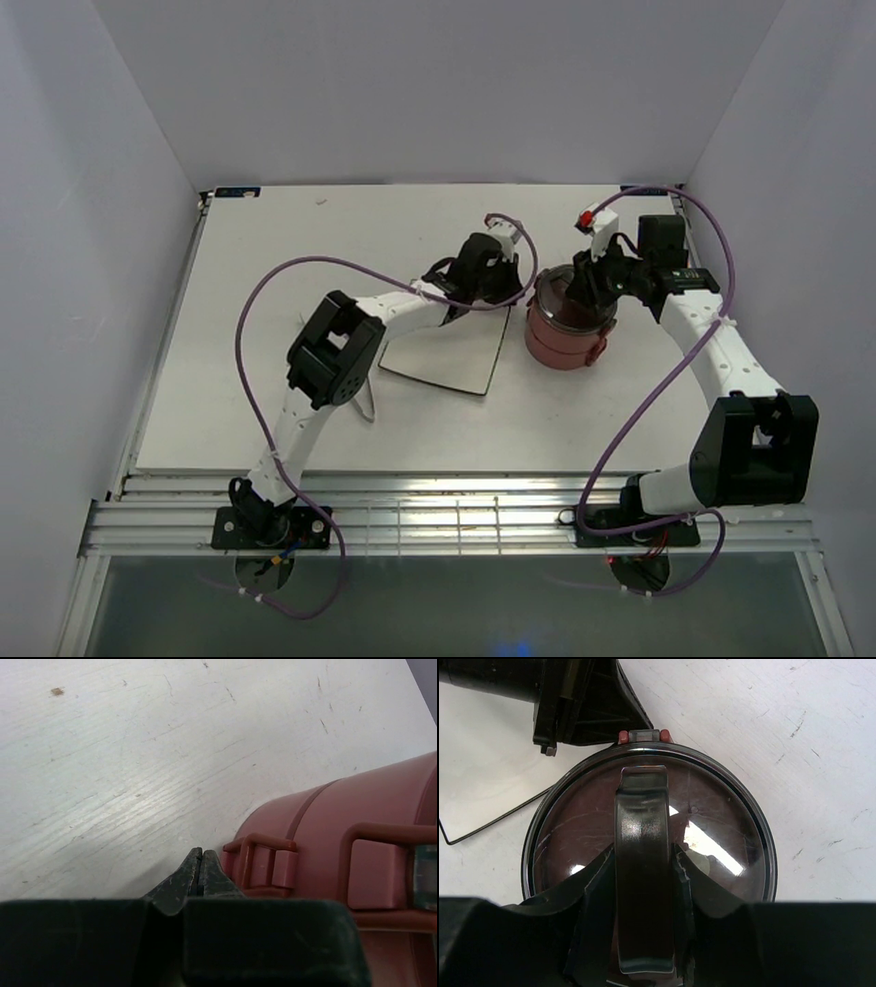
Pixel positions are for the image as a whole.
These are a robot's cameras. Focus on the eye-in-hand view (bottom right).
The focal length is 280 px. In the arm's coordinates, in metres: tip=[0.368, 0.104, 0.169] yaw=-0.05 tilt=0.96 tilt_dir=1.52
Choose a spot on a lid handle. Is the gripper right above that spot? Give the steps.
Lid handle: pixel (641, 805)
Where the gripper would land: (645, 849)
Offset right in the picture ≈ 0.000 m
Offset up in the picture ≈ 0.020 m
Picture right, in the arm's axes = (cos(yaw), sin(yaw)) = (cos(-0.05), sin(-0.05)) = (0.999, -0.050)
Picture up, in the arm's axes = (-sin(yaw), cos(yaw)) = (0.050, 0.999)
Move = offset right × picture right + offset up × picture up = 0.000 × (0.999, -0.050) + 0.020 × (0.050, 0.999) = (0.001, 0.020) m
Goal = tip + move = (0.368, 0.104) + (0.001, 0.020) = (0.369, 0.124) m
Length of the move = √(0.001² + 0.020²) = 0.02002 m
Lined up (within 0.02 m)? 0.02002 ≥ 0.02, so no
